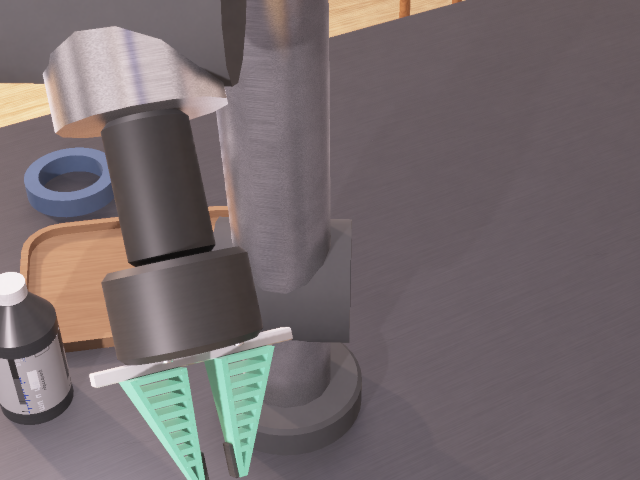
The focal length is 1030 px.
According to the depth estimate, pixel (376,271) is 1.128 meters from the camera.
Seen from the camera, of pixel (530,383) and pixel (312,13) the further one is pixel (530,383).
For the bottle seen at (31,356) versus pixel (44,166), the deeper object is pixel (44,166).
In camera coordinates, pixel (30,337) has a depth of 0.902 meters.
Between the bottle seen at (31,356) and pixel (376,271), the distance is 0.390 meters.
